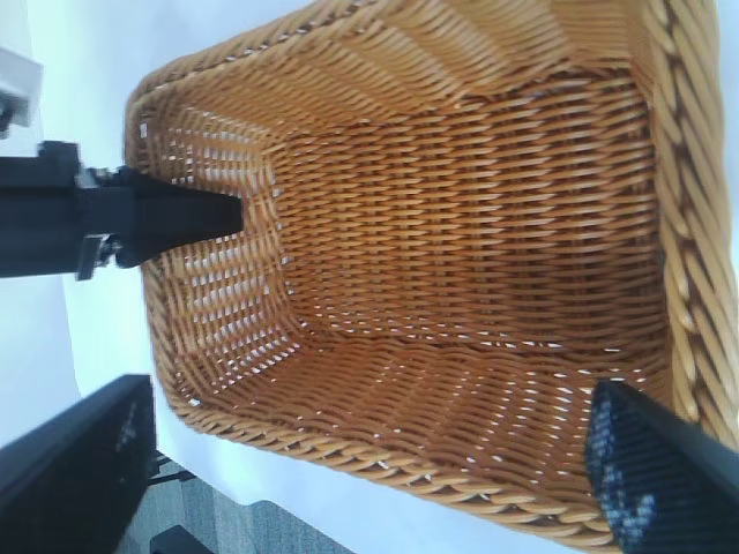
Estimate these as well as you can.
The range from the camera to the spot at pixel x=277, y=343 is 36.8 centimetres.
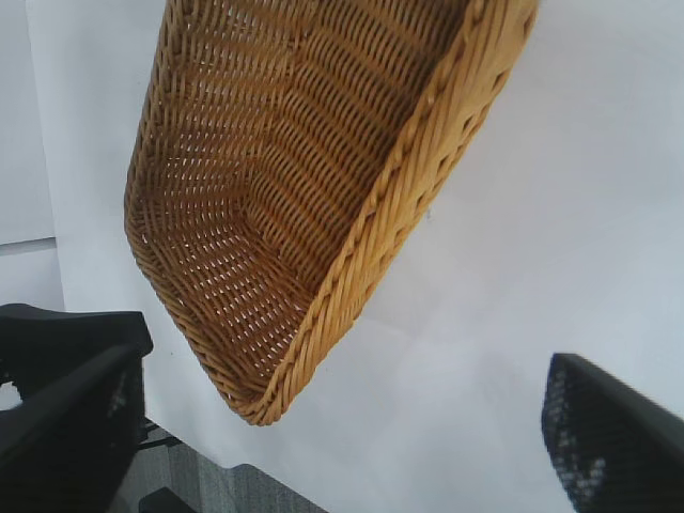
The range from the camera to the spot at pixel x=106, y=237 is 56.9 centimetres.
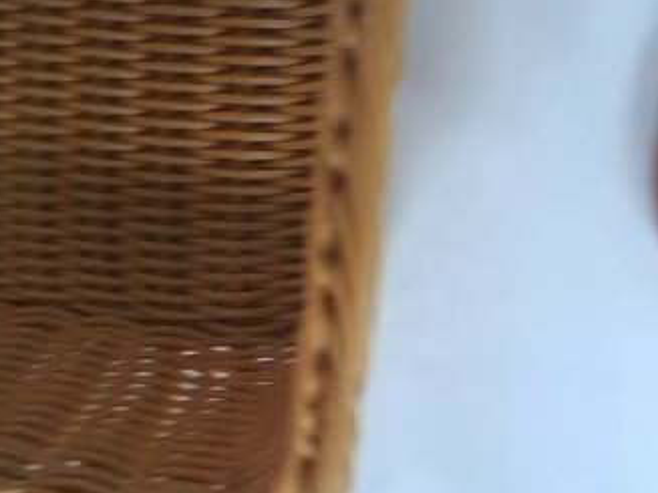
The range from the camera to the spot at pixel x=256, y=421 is 27.3 centimetres.
